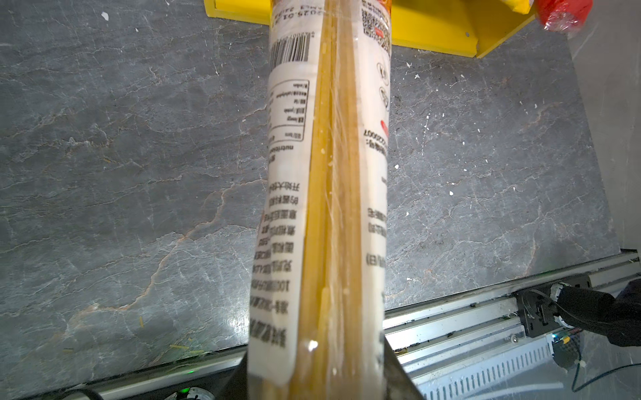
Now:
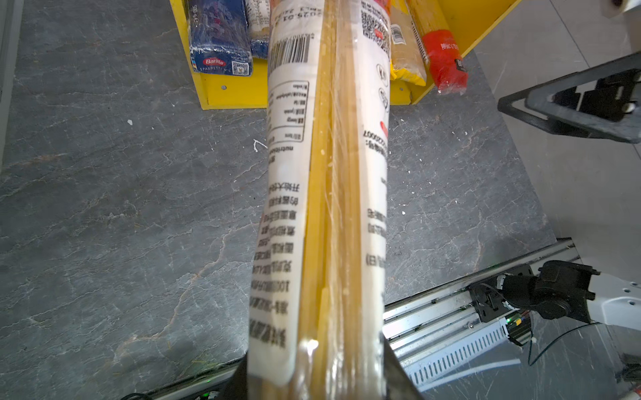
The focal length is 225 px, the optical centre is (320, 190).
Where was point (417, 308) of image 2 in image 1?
[453, 310]
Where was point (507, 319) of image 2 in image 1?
[553, 336]
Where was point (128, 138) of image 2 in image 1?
[101, 38]
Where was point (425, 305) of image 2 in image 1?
[463, 309]
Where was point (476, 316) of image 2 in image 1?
[521, 328]
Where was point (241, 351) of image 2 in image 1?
[234, 339]
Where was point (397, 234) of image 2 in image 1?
[440, 218]
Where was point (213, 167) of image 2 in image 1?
[216, 97]
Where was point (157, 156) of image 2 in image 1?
[140, 70]
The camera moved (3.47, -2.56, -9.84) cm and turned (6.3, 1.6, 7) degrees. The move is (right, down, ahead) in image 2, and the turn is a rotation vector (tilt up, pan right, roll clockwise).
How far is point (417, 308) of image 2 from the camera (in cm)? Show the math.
Match in image 1: (453, 310)
Lens distortion: small, but non-square pixels can throw off triangulation
Estimated depth: about 43.8 cm
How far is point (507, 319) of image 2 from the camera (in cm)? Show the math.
Match in image 1: (553, 336)
Lens distortion: small, but non-square pixels can throw off triangulation
Estimated depth: about 49.3 cm
